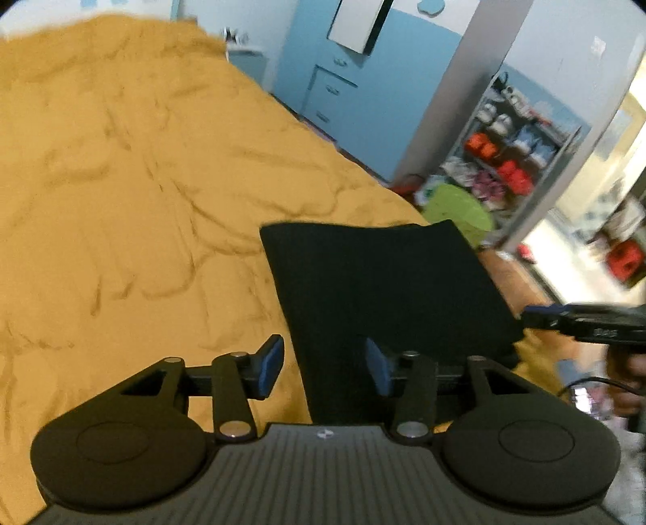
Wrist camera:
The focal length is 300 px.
1. How much distance separates the camera from the spot at pixel (307, 271)? A rough figure will do. Don't use digits.
twenty-five centimetres
2. Which is further into the scene, the spot at pixel (401, 449) or the spot at pixel (481, 32)?
the spot at pixel (481, 32)
3. Work out how far the spot at pixel (486, 125) is from the camera's viewpoint. A rough figure will do. Don't use digits.
one hundred twenty centimetres
4. How far is the spot at pixel (437, 145) from me, looking through this camera? A rough figure will do. Don't use digits.
one hundred forty-two centimetres
